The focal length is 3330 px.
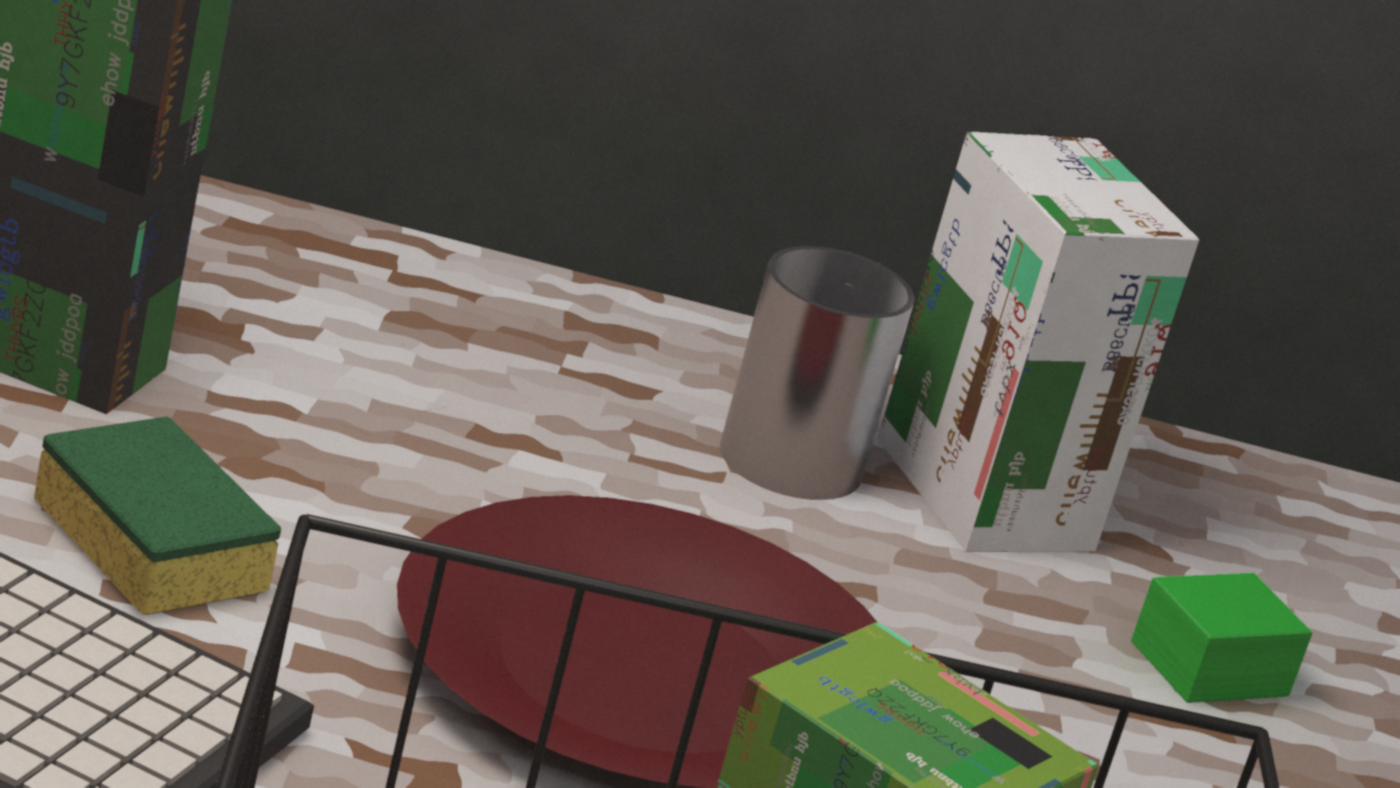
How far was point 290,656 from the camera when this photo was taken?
1.275 metres

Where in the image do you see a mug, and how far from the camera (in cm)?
(815, 372), 145.2 cm

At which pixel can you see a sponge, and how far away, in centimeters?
(156, 514), 128.4 centimeters

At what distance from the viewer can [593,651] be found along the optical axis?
1.321 metres

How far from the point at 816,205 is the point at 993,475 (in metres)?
0.371

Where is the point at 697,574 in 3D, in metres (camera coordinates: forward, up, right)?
(1.382, -0.075, -0.001)

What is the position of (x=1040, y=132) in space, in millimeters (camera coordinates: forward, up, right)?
(1762, 139, 180)

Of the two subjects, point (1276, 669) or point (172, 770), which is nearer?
point (172, 770)

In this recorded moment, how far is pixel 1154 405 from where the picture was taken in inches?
71.85

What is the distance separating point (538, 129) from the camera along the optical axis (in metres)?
1.790

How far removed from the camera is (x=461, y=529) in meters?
1.352

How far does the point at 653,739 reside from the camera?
1275 millimetres

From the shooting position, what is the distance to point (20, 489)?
1.336 m

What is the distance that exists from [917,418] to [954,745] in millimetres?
515

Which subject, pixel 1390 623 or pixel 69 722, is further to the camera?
pixel 1390 623

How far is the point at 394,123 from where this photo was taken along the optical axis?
179.7 cm

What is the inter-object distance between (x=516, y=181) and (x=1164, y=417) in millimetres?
378

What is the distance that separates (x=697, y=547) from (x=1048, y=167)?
235 mm

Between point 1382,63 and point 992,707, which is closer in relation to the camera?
point 992,707
